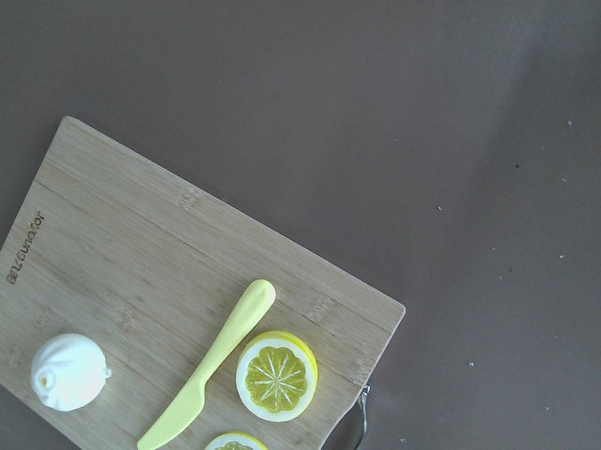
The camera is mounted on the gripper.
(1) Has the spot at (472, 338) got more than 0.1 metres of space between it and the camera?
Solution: Yes.
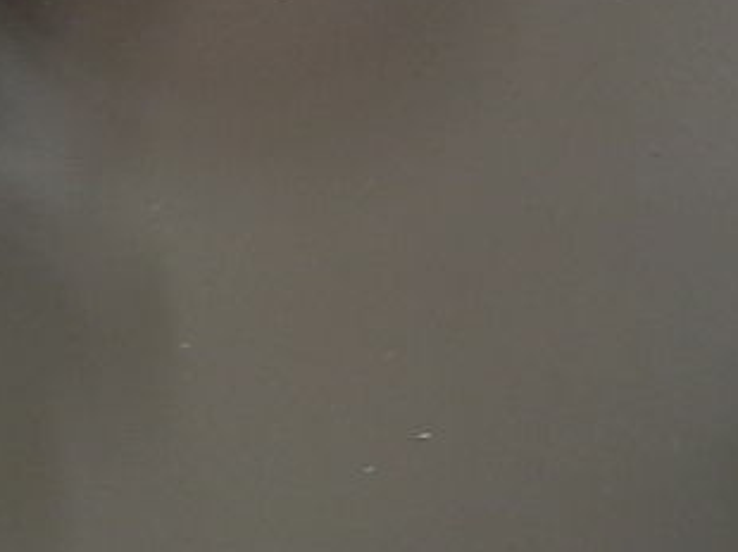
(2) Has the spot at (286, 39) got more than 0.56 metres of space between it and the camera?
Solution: No.
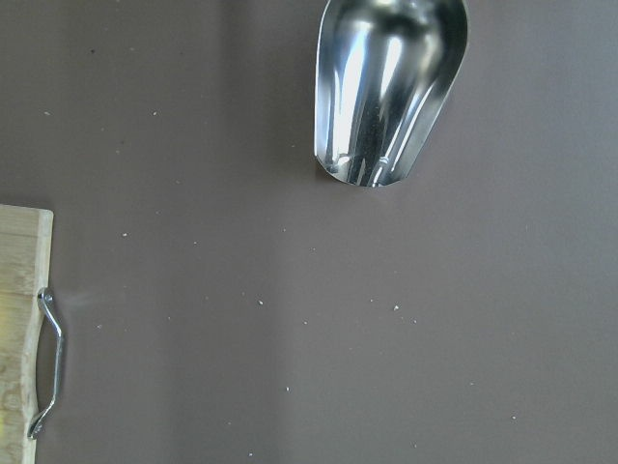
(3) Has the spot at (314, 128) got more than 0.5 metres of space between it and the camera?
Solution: No.
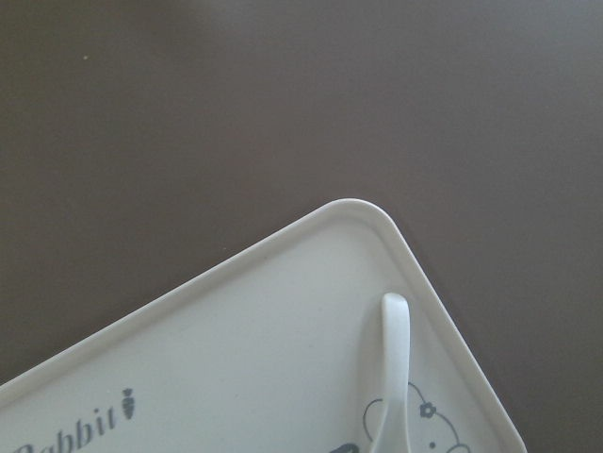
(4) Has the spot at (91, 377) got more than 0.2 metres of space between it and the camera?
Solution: Yes.
